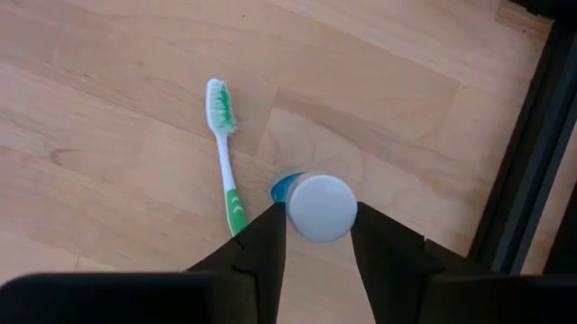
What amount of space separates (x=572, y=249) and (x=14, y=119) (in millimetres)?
348

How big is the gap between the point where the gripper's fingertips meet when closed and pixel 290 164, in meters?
0.077

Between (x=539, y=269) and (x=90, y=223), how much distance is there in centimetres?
29.1

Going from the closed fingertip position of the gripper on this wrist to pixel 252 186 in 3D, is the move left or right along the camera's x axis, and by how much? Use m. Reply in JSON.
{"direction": "left", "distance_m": 0.033}

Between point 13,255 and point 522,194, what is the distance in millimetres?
314

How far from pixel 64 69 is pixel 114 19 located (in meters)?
0.043

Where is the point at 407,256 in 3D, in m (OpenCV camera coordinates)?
(0.026, 0.021, 0.065)

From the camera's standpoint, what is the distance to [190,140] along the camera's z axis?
180 millimetres

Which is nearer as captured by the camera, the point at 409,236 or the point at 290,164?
the point at 409,236

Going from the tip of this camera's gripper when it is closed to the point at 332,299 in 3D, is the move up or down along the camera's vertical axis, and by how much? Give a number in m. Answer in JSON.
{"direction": "down", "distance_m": 0.069}

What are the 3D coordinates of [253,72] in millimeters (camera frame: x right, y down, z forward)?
(-22, -57, 181)

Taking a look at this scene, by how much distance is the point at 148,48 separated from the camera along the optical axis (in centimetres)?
17.8

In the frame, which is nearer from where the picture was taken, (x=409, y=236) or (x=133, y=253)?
(x=409, y=236)

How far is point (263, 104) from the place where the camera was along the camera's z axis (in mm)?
182

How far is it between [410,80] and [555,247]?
141 millimetres

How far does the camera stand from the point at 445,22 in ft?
0.615

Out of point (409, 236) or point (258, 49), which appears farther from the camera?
point (258, 49)

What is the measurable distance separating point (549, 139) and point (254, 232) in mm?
204

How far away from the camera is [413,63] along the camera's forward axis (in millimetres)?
187

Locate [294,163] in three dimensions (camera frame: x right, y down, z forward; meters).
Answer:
(0.003, 0.000, 0.183)

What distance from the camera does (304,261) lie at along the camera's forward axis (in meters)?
0.184

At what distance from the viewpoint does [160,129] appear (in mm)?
178

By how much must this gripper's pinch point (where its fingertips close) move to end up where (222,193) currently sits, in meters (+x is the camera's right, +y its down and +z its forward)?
(-0.052, 0.000, 0.072)

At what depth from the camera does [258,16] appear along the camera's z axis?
0.181 meters

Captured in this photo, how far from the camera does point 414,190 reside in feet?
0.615
